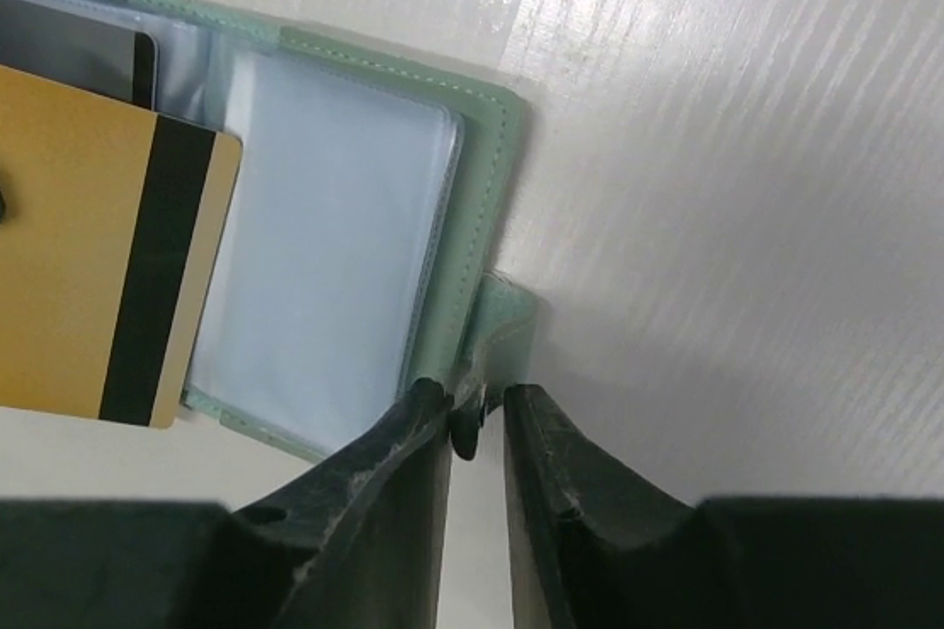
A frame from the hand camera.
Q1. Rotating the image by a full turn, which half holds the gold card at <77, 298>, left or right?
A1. left

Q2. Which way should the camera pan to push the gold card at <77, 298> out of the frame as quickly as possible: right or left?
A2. right

